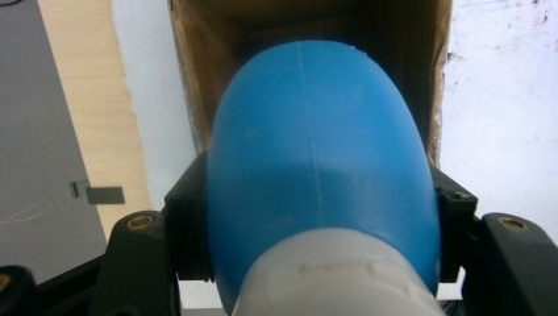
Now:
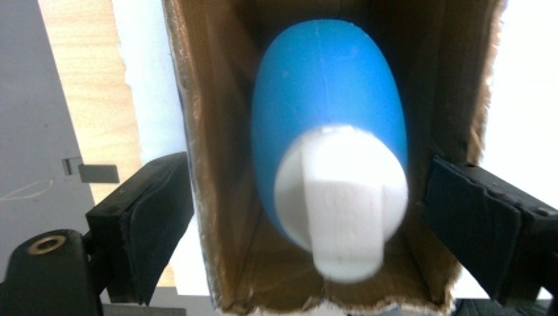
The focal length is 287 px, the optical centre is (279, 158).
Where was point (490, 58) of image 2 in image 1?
[436, 101]
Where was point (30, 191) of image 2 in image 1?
[30, 213]
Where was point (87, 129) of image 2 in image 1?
[94, 154]
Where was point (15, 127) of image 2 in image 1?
[14, 150]
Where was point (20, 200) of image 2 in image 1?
[19, 223]
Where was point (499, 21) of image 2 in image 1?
[440, 73]
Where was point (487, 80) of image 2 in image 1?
[435, 118]
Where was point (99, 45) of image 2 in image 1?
[105, 77]
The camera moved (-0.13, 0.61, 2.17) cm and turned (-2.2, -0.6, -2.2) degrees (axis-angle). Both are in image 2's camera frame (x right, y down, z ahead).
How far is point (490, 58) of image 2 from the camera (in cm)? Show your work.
In image 1: (436, 101)
Lens distortion: small
Without the rotation = (436, 101) rotated by (2.2, 0.6, 2.2) degrees = (444, 95)
Disparity in x = 444 - 490 = -46 px
Pixels from centre = 444 - 279 = 165 px
Depth = (focal length × move right - pixels from centre × move ahead) / disparity = (287 × (-0.13) - 165 × 2.17) / (-46) = (-37.31 - 358.05) / (-46) = -395.36 / (-46) = 8.6 cm
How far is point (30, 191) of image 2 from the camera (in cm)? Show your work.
In image 1: (30, 213)
Lens distortion: small
Without the rotation = (30, 213) rotated by (2.2, 0.6, 2.2) degrees = (35, 192)
Disparity in x = 35 - 30 = 5 px, too small to triangulate
Estimated depth ≈ 110.3 cm
